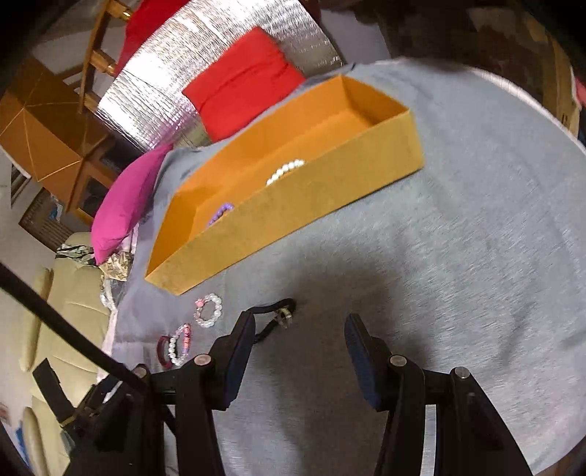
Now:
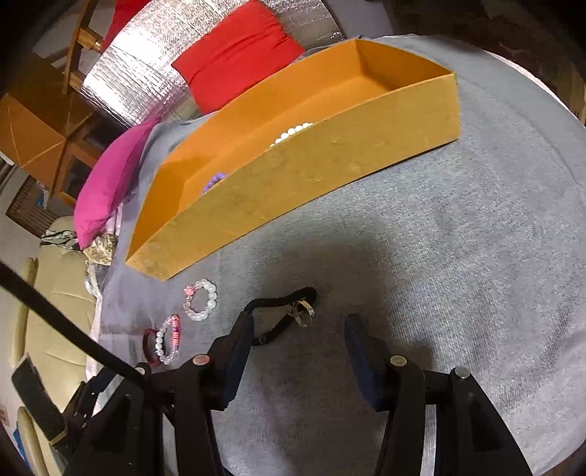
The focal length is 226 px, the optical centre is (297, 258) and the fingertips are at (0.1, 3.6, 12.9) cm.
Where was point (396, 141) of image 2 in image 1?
[363, 177]
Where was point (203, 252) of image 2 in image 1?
[212, 271]
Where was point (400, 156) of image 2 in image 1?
[371, 188]
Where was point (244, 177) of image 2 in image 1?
[247, 209]
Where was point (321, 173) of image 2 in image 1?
[306, 206]
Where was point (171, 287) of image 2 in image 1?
[184, 301]
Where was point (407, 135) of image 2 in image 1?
[376, 170]
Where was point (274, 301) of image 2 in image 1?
[265, 310]
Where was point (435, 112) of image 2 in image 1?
[398, 148]
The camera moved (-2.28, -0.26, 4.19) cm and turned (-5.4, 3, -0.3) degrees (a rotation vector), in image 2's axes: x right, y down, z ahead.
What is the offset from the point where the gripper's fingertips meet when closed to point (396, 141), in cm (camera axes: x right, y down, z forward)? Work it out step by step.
Match in image 1: (363, 177)
Lens distortion: too large to triangulate
Estimated depth ≈ 13.4 cm
Right of the camera ≈ 7.1 cm
Down from the camera ≈ -8.3 cm
From the fingertips = (right, down, depth) - fingertips = (7.1, -8.3, 13.4) - (0.1, 3.6, 12.9) = (7.0, -11.9, 0.5) cm
Between the fingers? no
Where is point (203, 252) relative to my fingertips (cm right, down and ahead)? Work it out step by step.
Match in image 1: (212, 271)
Lens distortion: small
Corrected for the turn = (212, 271) rotated by (5.4, -3, 0.3) degrees = (198, 249)
Shift in x = 198 - 203 = -5 px, too small to triangulate
Estimated depth ≈ 21.8 cm
Right of the camera ≈ -9.6 cm
Down from the camera ≈ -0.6 cm
From the fingertips = (right, down, depth) - fingertips = (-9.6, -0.6, 21.8) - (0.1, 3.6, 12.9) = (-9.7, -4.2, 8.9) cm
Between the fingers? no
